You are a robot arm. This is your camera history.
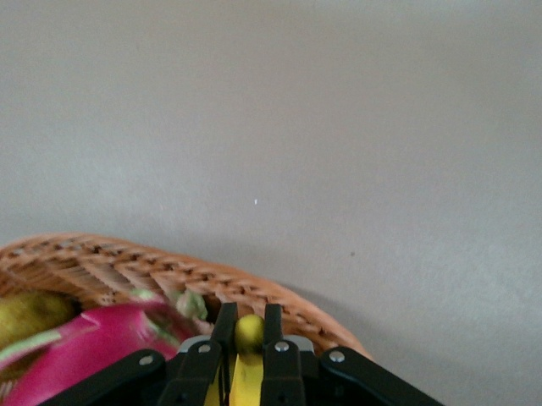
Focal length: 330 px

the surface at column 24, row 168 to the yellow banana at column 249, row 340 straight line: 29cm
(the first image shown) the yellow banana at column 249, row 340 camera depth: 14cm
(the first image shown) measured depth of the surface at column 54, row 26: 33cm
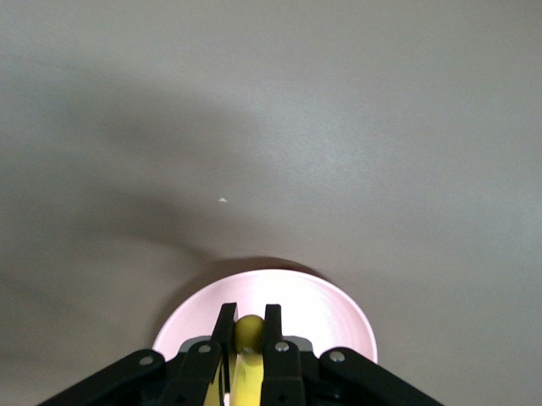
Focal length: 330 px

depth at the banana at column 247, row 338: 14cm
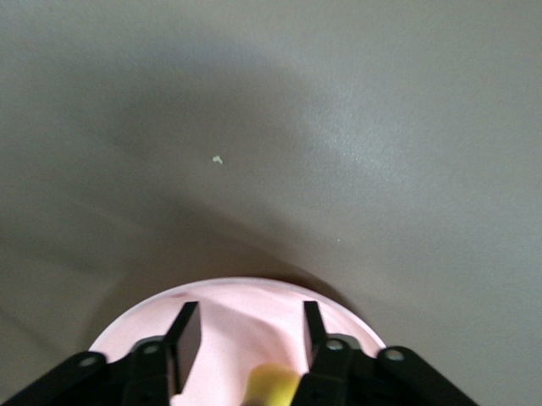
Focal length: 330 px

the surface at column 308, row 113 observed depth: 17cm
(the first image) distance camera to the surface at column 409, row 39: 27cm
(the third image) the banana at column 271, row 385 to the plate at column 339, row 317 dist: 5cm
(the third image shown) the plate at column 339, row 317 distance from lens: 18cm
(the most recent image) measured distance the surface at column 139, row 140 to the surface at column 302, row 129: 9cm
